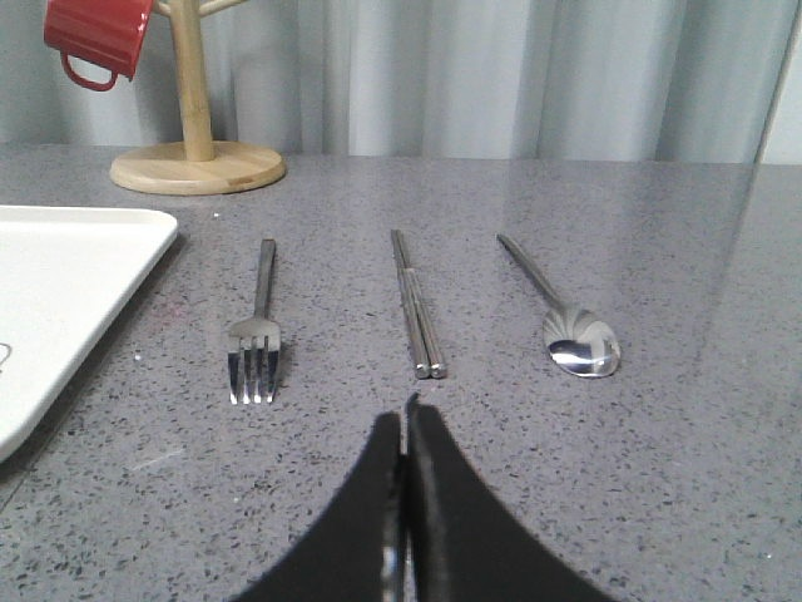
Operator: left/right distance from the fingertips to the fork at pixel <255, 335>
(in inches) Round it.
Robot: 3in left, approximately.
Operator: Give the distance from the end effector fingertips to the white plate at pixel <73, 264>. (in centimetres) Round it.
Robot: Estimated at 33cm.
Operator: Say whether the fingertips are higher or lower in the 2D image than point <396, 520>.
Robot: In the 2D image, the fingertips appear higher than point <396, 520>.
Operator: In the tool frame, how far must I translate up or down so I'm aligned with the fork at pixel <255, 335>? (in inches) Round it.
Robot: Shift 2in down.
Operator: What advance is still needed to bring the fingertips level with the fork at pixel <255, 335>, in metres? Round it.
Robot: 0.17m more.
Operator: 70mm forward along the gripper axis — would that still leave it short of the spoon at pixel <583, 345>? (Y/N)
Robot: Y.
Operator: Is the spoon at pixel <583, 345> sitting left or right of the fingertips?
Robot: The answer is right.
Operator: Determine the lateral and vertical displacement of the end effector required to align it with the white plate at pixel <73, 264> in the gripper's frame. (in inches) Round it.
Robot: The gripper should go 8in left and 2in down.
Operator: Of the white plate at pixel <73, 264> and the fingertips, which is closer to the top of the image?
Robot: The white plate at pixel <73, 264> is closer to the top edge than the fingertips.
